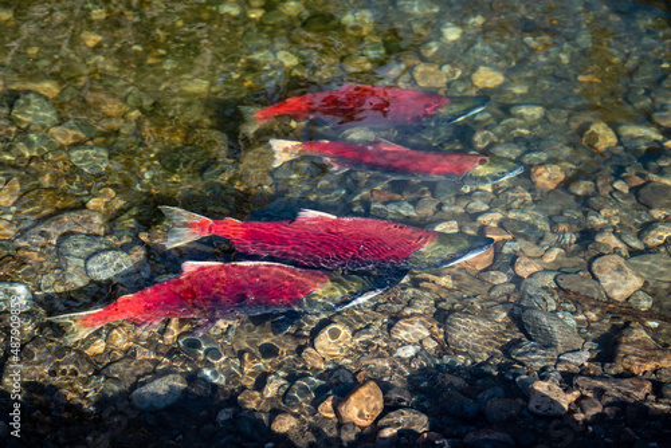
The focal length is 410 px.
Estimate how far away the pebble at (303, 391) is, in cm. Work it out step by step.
Edge pixels: (287, 405), (320, 379)
Physical size ≈ 35.4 cm
Size in the image = √((320 − 287)² + (405 − 379)²) = 42 px
Distance = focal length × physical size ÷ size in the image = 410 × 35.4 ÷ 42 = 345.6 cm
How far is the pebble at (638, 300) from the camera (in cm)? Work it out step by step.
Edge pixels: (627, 300), (653, 300)
Physical size ≈ 27.3 cm
Size in the image = 653 − 627 = 26 px
Distance = focal length × physical size ÷ size in the image = 410 × 27.3 ÷ 26 = 430.5 cm
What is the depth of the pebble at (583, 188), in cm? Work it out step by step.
Edge pixels: (568, 188), (595, 188)
Physical size ≈ 36.3 cm
Size in the image = 595 − 568 = 27 px
Distance = focal length × physical size ÷ size in the image = 410 × 36.3 ÷ 27 = 551.2 cm
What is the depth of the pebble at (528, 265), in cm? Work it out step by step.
Edge pixels: (513, 268), (543, 268)
Physical size ≈ 34.8 cm
Size in the image = 543 − 513 = 30 px
Distance = focal length × physical size ÷ size in the image = 410 × 34.8 ÷ 30 = 475.6 cm
